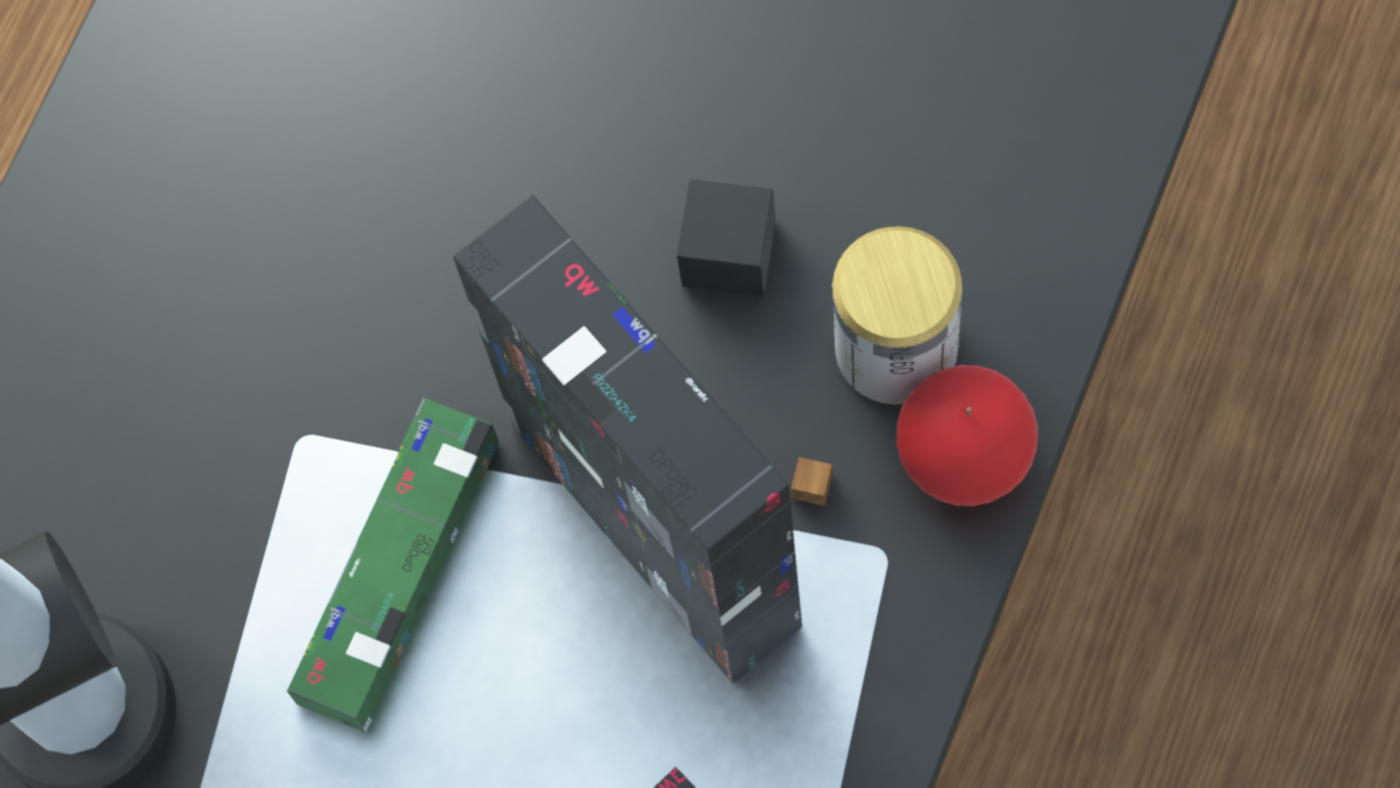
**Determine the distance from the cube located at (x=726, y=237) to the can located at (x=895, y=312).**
14cm.

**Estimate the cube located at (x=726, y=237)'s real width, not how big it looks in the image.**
5cm.

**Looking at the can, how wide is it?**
7cm.

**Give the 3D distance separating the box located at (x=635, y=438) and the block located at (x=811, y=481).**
28cm.

